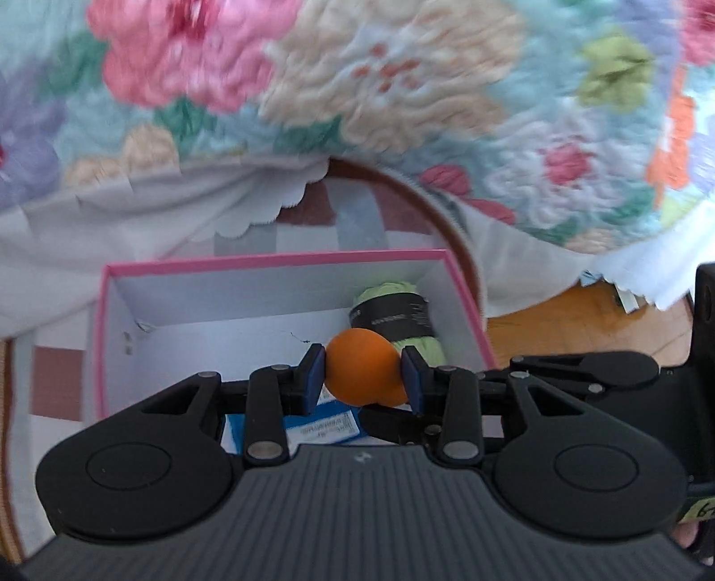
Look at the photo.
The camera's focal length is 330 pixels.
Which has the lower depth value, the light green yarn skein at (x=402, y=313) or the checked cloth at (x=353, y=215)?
the light green yarn skein
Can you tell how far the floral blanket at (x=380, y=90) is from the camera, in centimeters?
roughly 18.6 centimeters
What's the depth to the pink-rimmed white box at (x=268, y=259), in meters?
roughly 0.232 meters
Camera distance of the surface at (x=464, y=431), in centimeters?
roughly 6.7 centimeters
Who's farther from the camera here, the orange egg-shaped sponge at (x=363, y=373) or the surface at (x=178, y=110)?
the surface at (x=178, y=110)
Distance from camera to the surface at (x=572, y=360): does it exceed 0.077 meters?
yes
